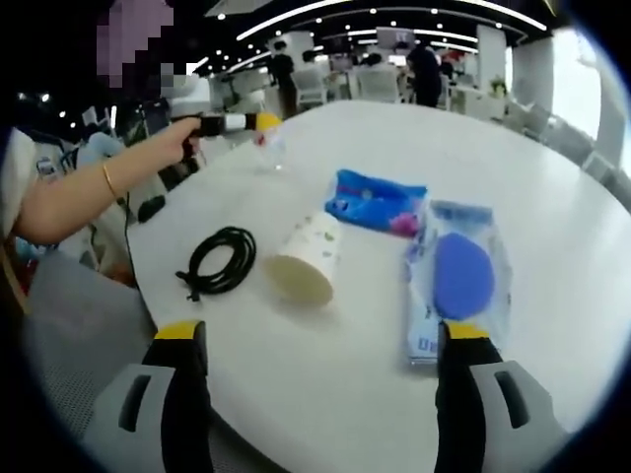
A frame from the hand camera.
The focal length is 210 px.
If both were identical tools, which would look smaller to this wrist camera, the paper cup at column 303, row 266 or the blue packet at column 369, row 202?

the blue packet

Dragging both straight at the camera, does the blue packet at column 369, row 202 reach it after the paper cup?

yes

